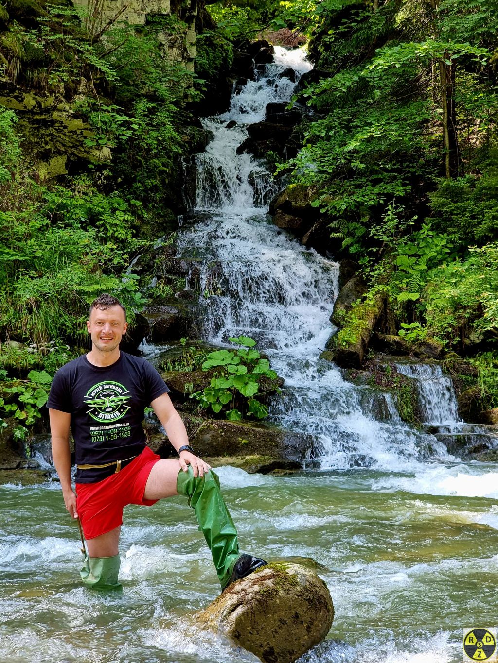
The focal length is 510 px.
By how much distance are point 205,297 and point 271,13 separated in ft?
59.9

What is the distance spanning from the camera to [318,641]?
266 cm

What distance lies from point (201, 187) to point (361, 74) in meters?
6.83

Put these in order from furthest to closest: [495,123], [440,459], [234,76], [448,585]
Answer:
1. [234,76]
2. [495,123]
3. [440,459]
4. [448,585]

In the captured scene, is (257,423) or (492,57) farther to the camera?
(492,57)

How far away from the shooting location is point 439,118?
12.3 m

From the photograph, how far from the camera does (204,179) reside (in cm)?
1592

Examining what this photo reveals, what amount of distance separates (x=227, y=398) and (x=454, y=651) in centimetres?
572

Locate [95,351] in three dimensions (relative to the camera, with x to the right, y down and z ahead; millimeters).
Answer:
(-906, 121, 3000)

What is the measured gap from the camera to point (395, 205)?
487 inches

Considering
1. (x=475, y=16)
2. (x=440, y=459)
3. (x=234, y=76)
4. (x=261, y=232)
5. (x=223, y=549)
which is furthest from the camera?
(x=234, y=76)

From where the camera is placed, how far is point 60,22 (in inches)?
470

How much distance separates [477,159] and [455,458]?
22.8 feet

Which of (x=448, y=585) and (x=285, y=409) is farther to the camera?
(x=285, y=409)

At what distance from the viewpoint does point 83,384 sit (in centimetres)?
293

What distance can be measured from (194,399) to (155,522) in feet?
10.4

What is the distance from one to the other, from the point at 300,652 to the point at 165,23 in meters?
17.6

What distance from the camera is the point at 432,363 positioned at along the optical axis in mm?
9570

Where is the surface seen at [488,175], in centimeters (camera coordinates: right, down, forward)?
(483, -316, 1028)

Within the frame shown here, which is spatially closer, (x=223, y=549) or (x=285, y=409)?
(x=223, y=549)

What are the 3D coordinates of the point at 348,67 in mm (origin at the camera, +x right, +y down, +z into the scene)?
(2819, -7484, 14406)

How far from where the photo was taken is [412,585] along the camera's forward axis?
3605 mm

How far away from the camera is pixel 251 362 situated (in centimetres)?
859
